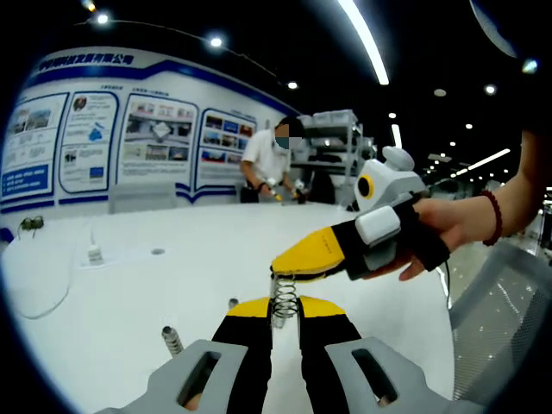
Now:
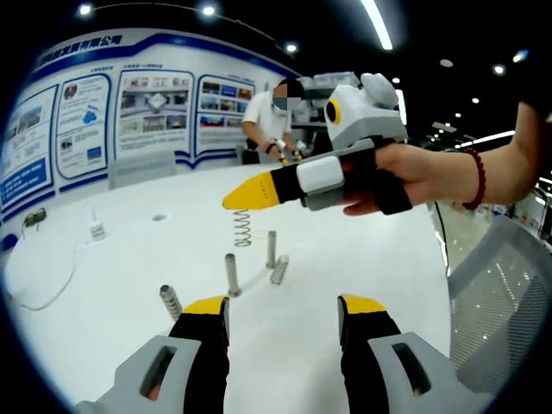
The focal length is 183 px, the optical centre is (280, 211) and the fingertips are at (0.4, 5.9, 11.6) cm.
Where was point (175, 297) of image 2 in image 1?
[177, 339]
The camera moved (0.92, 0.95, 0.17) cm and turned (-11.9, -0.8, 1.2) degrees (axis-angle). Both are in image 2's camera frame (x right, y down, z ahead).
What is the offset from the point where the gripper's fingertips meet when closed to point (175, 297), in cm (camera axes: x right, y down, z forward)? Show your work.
Same point in image 1: (177, 339)
Lens distortion: too large to triangulate
Estimated depth ≈ 13.5 cm
Right of the camera ≈ -9.7 cm
Down from the camera ≈ 7.9 cm
From the fingertips = (right, down, depth) - fingertips = (-9.7, 7.9, 13.5) - (0.4, 5.9, 11.6) = (-10.1, 2.0, 1.9) cm
Between the fingers? no
